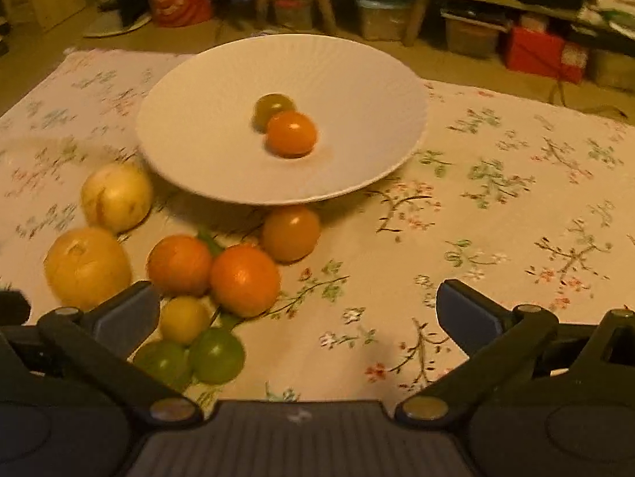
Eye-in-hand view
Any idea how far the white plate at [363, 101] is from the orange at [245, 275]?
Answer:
7.1 inches
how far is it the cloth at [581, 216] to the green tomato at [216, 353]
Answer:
About 9.9 inches, straight-line.
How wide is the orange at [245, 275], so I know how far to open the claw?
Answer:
About 1.5 inches across.
